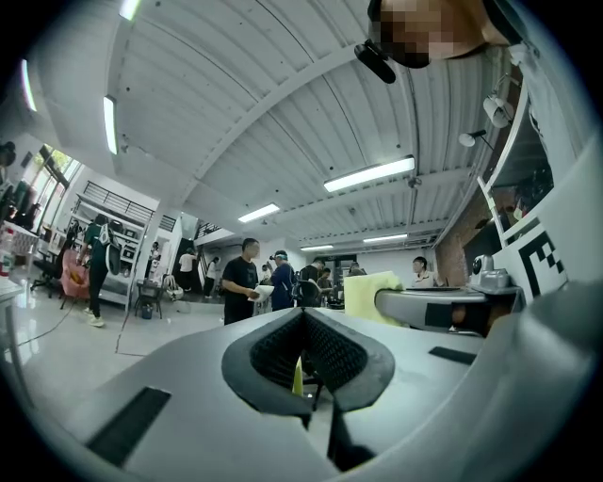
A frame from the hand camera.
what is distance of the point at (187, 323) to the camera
232 cm.
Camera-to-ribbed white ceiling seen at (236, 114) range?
136 cm.
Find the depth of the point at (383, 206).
305 cm.
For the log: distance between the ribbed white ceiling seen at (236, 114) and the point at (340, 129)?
134 cm.
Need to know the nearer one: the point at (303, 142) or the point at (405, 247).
The point at (303, 142).
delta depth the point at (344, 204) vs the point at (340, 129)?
133 cm.
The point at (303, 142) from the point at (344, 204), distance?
153 cm.
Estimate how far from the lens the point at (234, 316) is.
152 cm.
